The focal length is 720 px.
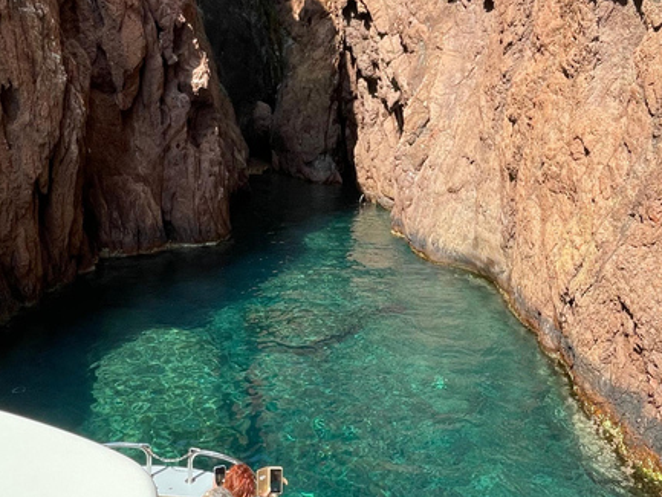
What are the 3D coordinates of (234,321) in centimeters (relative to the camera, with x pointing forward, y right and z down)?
(1250, -167, 128)

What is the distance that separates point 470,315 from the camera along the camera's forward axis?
41.2ft

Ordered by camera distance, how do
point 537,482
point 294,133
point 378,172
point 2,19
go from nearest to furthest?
point 537,482, point 2,19, point 378,172, point 294,133

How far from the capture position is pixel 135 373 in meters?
10.2

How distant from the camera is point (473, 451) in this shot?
8.01 meters

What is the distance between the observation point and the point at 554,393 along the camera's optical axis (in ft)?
30.8

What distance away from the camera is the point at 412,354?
10.9 metres

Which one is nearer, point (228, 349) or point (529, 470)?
point (529, 470)

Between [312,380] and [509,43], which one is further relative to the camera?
[509,43]

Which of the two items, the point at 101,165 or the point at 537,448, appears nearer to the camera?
the point at 537,448

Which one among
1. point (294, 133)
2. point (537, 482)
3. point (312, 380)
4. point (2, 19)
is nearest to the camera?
point (537, 482)

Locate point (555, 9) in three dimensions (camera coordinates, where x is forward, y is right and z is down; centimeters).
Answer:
(1218, 374, -395)

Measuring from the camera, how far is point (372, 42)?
24509mm

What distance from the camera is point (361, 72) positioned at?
2635cm

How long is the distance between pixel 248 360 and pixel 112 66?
8.52 m

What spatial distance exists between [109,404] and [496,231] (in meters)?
8.34

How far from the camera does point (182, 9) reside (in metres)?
17.9

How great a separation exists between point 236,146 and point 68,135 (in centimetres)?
1192

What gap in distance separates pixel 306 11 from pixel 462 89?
636 inches

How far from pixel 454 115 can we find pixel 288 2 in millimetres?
18400

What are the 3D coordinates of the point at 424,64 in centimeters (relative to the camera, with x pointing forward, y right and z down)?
(2011, 256, -503)

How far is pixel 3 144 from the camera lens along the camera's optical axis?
40.0 ft

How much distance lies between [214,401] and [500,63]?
9.57 m
